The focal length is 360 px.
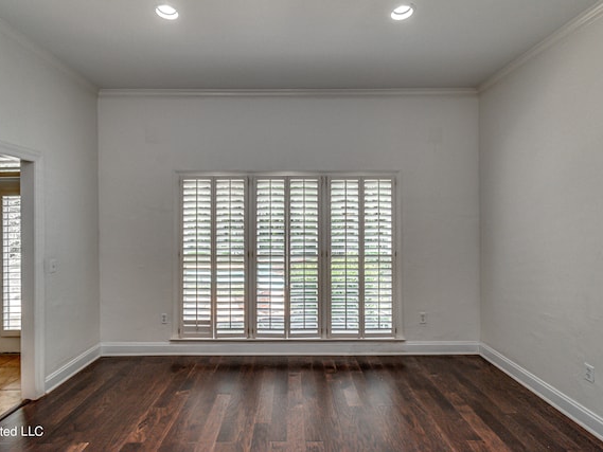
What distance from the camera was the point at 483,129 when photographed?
12.9ft

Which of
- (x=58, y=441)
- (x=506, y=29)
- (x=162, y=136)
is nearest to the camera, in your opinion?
(x=58, y=441)

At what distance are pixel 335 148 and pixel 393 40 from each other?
1283 mm

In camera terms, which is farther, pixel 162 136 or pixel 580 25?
pixel 162 136

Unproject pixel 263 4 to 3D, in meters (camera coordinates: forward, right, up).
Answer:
(2.40, -0.26, 1.49)

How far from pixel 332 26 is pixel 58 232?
9.67ft

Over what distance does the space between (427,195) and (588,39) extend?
5.97 ft

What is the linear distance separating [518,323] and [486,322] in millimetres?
536

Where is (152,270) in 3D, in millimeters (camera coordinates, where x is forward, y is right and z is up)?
(3900, -1651, -490)

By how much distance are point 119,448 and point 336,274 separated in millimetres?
2428

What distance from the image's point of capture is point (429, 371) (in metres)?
3.57

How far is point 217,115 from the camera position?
155 inches

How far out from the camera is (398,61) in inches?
130

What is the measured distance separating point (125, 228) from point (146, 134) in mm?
1057

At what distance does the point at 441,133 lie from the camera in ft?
13.2

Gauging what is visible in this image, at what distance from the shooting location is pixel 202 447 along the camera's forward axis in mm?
2313

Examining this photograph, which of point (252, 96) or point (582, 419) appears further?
point (252, 96)

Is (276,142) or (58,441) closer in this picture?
(58,441)

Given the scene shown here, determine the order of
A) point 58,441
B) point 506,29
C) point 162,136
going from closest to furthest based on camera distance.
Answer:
point 58,441 → point 506,29 → point 162,136

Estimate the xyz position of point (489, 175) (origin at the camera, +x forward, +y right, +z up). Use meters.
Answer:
(3.84, 1.97, 0.54)

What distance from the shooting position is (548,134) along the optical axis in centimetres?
301

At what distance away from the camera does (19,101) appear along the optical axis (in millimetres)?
2752

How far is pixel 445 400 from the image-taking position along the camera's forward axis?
2.97m
